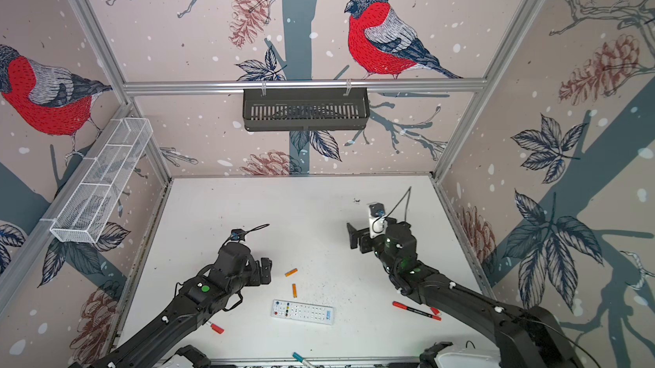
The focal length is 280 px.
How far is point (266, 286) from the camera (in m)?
0.930
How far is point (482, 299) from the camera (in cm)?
51.4
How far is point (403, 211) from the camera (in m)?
1.117
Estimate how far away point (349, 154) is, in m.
1.224
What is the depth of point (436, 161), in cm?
123.1
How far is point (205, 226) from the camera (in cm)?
109.0
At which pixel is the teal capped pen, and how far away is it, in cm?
(294, 354), 78.7 cm
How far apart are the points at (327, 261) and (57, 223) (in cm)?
76.6
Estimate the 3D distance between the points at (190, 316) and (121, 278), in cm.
60.3
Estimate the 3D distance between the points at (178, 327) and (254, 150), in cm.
82.3
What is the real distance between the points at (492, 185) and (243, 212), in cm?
86.7
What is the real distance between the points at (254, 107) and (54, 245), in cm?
69.1
